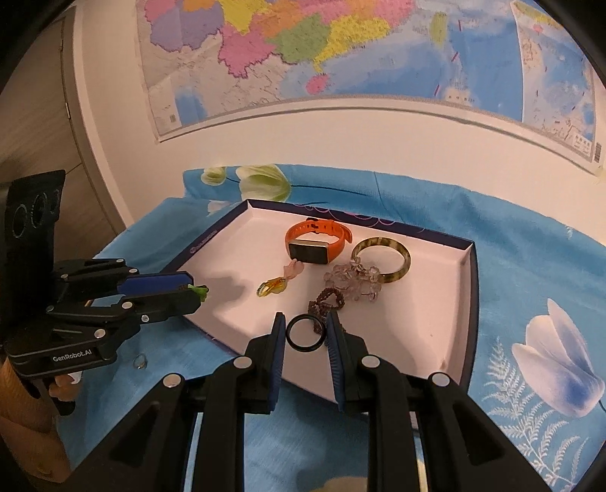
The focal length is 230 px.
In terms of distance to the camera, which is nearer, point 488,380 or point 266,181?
point 488,380

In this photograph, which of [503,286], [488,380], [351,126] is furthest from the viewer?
[351,126]

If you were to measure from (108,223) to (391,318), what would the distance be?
141.5 centimetres

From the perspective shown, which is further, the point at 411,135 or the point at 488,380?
the point at 411,135

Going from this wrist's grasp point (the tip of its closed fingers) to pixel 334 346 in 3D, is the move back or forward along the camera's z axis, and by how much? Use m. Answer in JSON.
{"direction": "back", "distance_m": 0.035}

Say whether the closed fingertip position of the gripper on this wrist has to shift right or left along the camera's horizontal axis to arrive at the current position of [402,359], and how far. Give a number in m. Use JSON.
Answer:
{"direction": "right", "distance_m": 0.072}

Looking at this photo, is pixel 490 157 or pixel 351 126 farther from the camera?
pixel 351 126

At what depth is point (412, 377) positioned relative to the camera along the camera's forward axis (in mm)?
71

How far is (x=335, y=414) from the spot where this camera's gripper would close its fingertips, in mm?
70

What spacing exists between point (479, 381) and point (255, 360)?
16.5 centimetres

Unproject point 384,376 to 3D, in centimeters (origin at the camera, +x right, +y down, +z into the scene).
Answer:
(2.7, 3.9, 6.8)

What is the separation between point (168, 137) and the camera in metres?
0.47

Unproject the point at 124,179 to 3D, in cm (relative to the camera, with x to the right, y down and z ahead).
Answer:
(-85.2, -39.3, 80.3)

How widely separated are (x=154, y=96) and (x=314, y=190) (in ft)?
1.69

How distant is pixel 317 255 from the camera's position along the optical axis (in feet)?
0.76

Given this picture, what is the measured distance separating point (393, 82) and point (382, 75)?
0.02 meters

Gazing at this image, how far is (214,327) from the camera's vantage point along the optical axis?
0.20 meters

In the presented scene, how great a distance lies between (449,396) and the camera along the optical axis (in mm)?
55

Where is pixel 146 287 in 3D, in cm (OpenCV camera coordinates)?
(-11.5, 1.8, 14.0)

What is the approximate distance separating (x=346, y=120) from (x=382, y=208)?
0.13 m

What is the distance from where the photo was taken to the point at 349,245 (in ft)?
0.82

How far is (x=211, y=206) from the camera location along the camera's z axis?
0.39 metres

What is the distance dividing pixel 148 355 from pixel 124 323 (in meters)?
0.12

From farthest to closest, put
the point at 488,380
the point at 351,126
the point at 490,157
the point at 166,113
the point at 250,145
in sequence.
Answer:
the point at 166,113 > the point at 250,145 > the point at 351,126 > the point at 490,157 > the point at 488,380

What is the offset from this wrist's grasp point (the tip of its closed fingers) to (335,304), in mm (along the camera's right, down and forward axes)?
(25, 0, 65)

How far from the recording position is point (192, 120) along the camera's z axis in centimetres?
39.6

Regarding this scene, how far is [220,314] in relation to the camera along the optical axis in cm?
20.9
